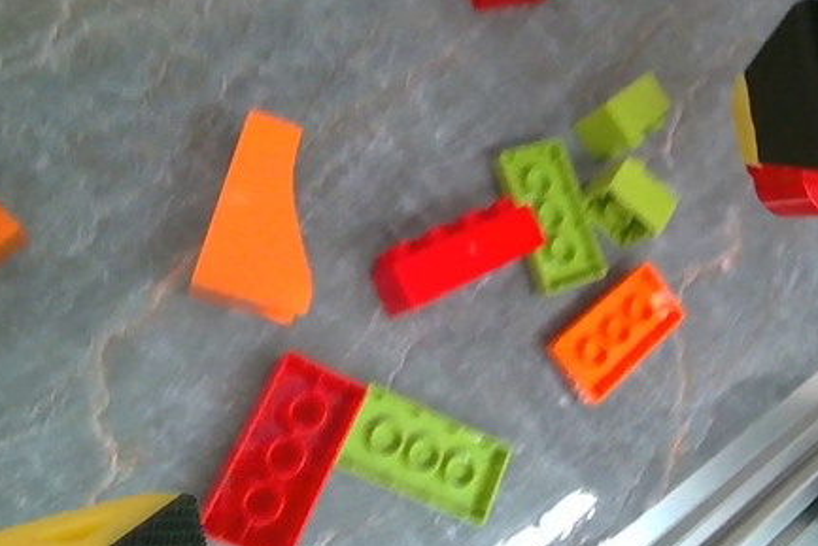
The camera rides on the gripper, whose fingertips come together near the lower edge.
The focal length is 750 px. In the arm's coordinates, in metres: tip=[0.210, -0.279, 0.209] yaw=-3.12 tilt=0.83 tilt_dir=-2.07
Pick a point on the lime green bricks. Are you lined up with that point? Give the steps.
Lime green bricks: pixel (579, 195)
Going straight down, the gripper lands at: (282, 474)
Error right in the picture ≈ 0.120 m
Error up in the picture ≈ 0.115 m
Picture right, in the arm's axes = (cos(yaw), sin(yaw)) = (cos(-3.12), sin(-3.12)) = (-1.000, -0.022)
Picture up, in the arm's axes = (-sin(yaw), cos(yaw)) = (0.022, -1.000)
Move = error right · picture right + error up · picture up = 0.120 · (-1.000, -0.022) + 0.115 · (0.022, -1.000) = (-0.117, -0.118) m
Target = tip + move = (0.210, -0.279) + (-0.117, -0.118) = (0.093, -0.397) m
Distance to move = √((-0.117)² + (-0.118)²) = 0.166 m
Lined up (within 0.02 m)? 0.166 ≥ 0.02, so no
